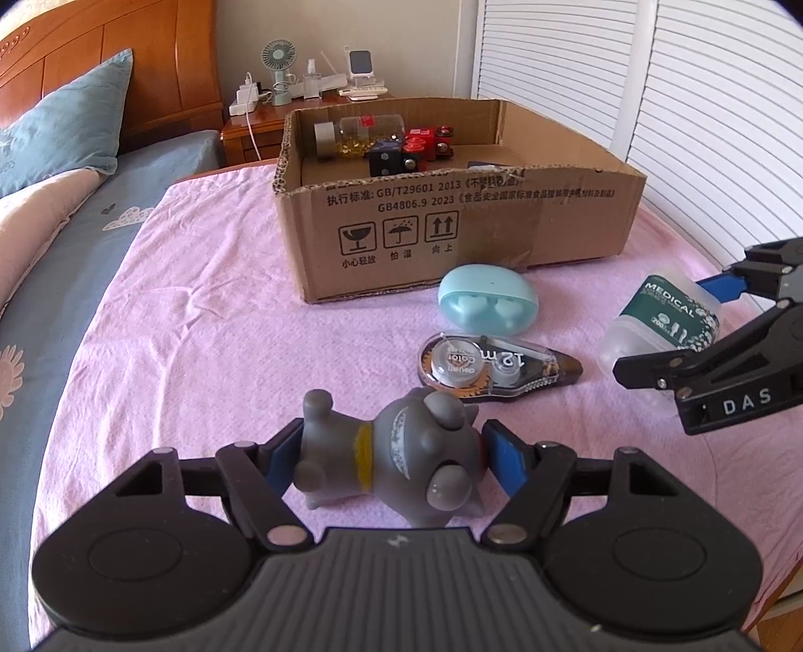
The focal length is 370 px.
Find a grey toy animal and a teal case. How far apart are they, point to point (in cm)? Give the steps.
Grey toy animal: at (419, 456), depth ≈ 11.3 cm
Teal case: at (486, 300), depth ≈ 19.9 cm
Gap across the image ≈ 7.1 cm
Depth gap = 19.9 − 11.3 = 8.6 cm
Straight-line distance = √(gap across the image² + depth gap²) = √(7.1² + 8.6²) = 11.2 cm
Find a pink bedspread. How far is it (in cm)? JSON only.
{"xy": [202, 351], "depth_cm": 19.8}
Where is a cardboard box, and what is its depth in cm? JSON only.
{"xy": [564, 202], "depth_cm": 20.8}
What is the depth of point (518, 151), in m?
0.373
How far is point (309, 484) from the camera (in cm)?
11.5
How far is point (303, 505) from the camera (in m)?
0.141
